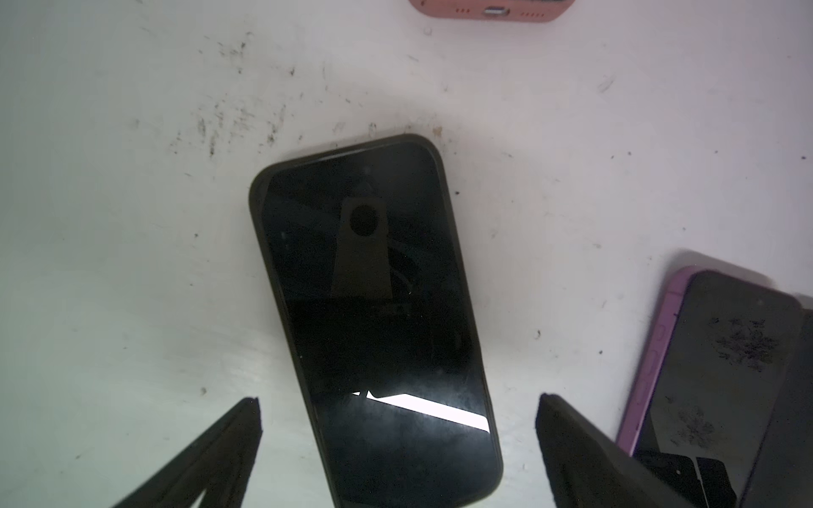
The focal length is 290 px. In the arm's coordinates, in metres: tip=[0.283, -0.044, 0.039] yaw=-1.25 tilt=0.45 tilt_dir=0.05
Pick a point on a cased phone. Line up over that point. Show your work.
Cased phone: at (374, 317)
Spot straight below the gripper: (395, 378)
Gap right in the image ≈ -0.009 m
Gap up in the image ≈ 0.025 m
Image right, in the arm's axes = (cos(yaw), sin(yaw)) = (cos(-1.25), sin(-1.25)) = (0.315, -0.949)
Image up, in the arm's axes = (-sin(yaw), cos(yaw)) = (0.949, 0.315)
Move = gap right × image right + gap up × image up = -0.009 × (0.315, -0.949) + 0.025 × (0.949, 0.315) = (0.021, 0.016) m
New position = tip + move = (0.283, -0.044) + (0.021, 0.016) = (0.304, -0.028) m
Distance to move = √(0.021² + 0.016²) = 0.026 m
Lined up before the move (within 0.02 m)? 0.026 ≥ 0.02, so no
